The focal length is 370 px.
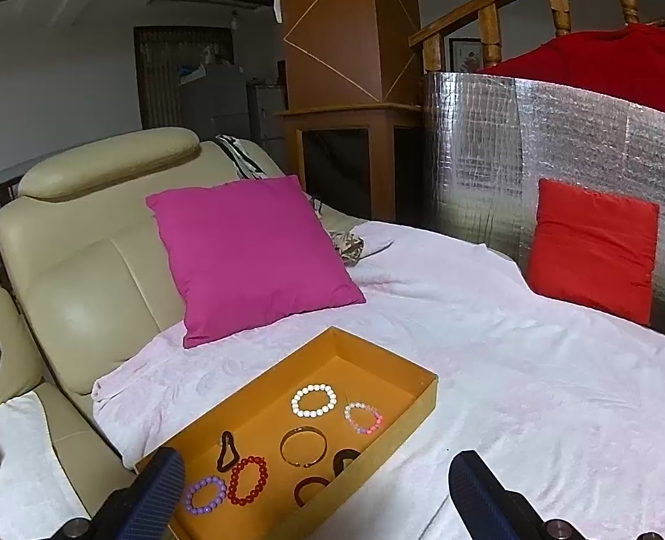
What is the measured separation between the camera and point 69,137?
3.19 meters

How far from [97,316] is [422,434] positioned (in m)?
0.64

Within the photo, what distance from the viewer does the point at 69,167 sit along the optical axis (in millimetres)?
709

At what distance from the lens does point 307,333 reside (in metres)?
0.71

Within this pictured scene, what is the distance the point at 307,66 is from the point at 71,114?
3555mm

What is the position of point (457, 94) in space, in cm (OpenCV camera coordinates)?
(41.8, -61.3, 111.7)

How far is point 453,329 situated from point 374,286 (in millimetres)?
262

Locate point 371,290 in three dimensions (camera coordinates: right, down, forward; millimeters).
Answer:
(92, 47, 893)

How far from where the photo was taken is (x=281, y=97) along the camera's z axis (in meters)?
4.92

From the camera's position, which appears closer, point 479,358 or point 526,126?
point 479,358

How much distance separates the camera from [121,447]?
49.1 centimetres

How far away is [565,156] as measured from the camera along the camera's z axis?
3.212ft

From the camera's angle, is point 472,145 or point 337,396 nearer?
point 337,396

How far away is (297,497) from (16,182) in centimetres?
268.9

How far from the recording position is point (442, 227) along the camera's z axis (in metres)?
1.34

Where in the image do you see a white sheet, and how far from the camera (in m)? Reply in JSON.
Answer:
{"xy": [550, 394], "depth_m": 0.491}

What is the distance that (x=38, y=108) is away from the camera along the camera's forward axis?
9.226 feet

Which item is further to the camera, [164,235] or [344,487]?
[164,235]
